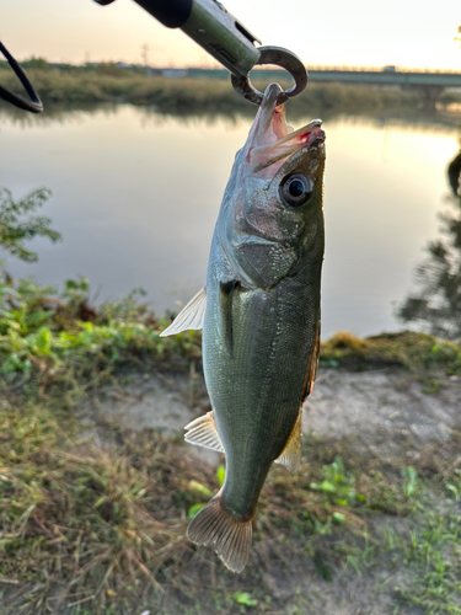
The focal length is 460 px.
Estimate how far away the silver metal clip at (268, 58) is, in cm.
23.0
